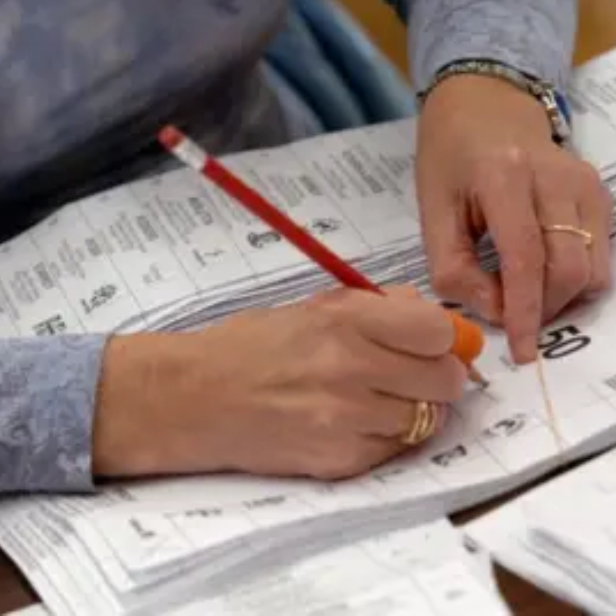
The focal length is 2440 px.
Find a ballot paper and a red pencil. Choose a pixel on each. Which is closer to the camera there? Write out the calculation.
Ballot paper: pixel (352, 198), depth ≈ 111.9 cm
Red pencil: pixel (304, 240), depth ≈ 95.8 cm
Compare the depths: 95.8 < 111.9
Closer: red pencil
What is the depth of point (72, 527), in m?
0.94
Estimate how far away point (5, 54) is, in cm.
111.1
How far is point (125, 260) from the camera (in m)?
1.08
